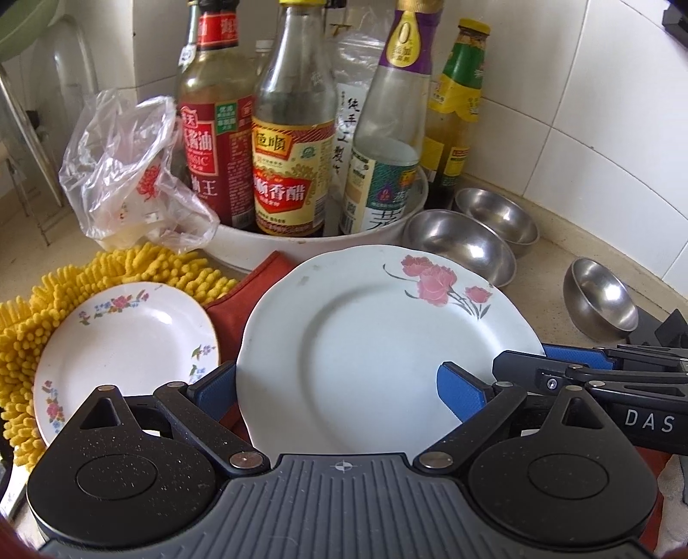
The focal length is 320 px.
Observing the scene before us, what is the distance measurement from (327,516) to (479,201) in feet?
1.38

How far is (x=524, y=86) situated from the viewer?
0.33 meters

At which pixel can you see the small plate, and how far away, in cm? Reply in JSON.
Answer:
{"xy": [125, 340], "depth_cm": 22.4}

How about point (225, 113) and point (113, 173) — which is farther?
point (225, 113)

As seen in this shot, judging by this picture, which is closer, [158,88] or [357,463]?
[357,463]

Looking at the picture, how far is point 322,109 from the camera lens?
207mm

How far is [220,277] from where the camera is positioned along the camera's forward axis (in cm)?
28.6

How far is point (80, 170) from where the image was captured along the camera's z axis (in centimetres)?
19.7

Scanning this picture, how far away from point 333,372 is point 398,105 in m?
0.20

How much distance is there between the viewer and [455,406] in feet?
0.42

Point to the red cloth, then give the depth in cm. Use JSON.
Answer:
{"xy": [241, 297], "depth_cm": 26.3}

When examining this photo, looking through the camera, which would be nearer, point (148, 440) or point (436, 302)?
point (148, 440)

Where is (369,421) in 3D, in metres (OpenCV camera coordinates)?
(0.013, 0.062, 0.146)

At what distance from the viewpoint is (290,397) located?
14.0cm

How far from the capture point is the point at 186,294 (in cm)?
25.1

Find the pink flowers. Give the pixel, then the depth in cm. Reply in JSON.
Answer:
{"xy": [436, 284], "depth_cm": 19.8}

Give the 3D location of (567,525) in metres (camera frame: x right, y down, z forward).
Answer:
(0.038, 0.040, 0.034)

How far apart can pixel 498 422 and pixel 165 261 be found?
0.957 feet

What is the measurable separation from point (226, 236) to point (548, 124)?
1.448 feet

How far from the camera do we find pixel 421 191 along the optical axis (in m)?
0.35
